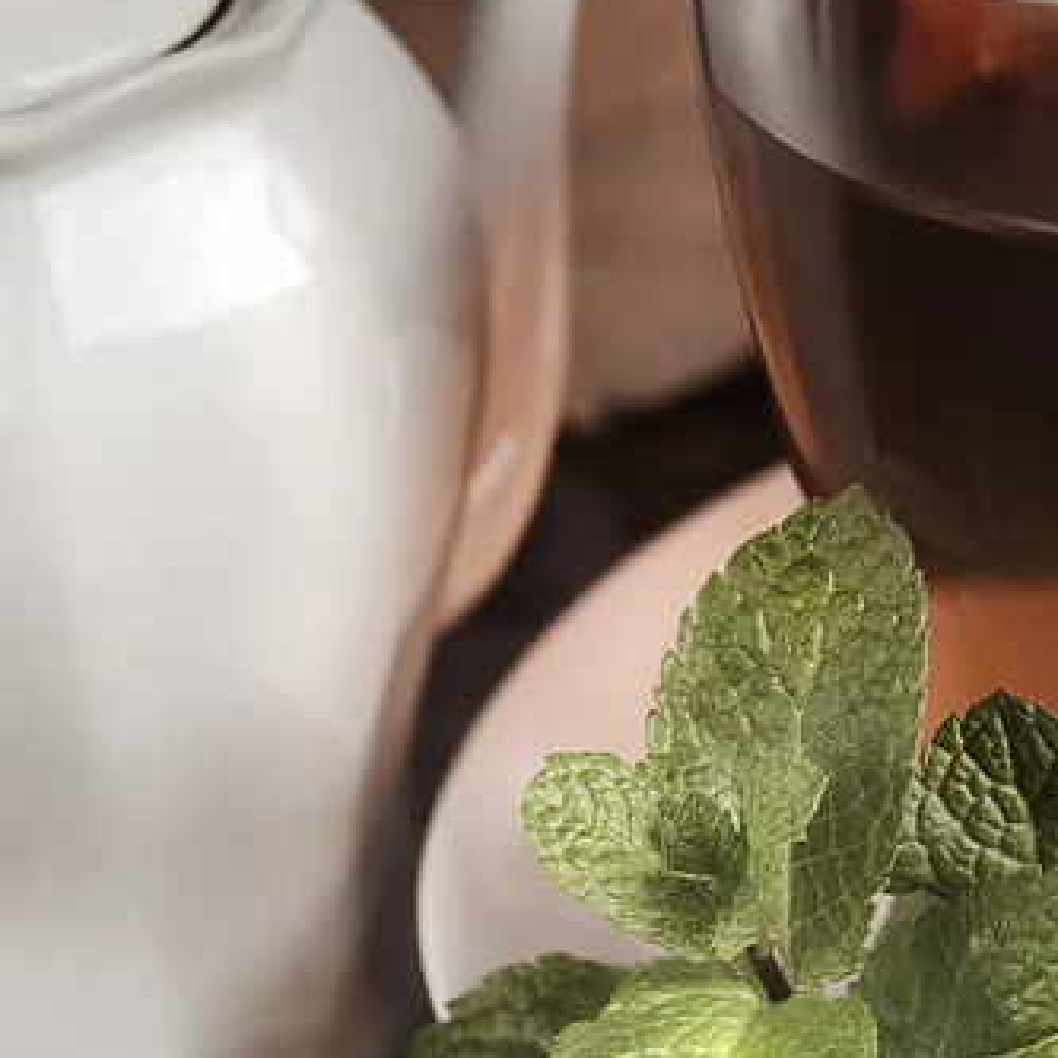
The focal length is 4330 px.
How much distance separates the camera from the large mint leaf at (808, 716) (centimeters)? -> 33.7 centimetres
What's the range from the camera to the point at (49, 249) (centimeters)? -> 34.5 centimetres
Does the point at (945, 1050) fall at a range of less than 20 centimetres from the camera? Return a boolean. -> false
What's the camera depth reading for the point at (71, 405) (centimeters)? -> 34.7 centimetres
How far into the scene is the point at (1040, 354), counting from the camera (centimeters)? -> 33.1 centimetres
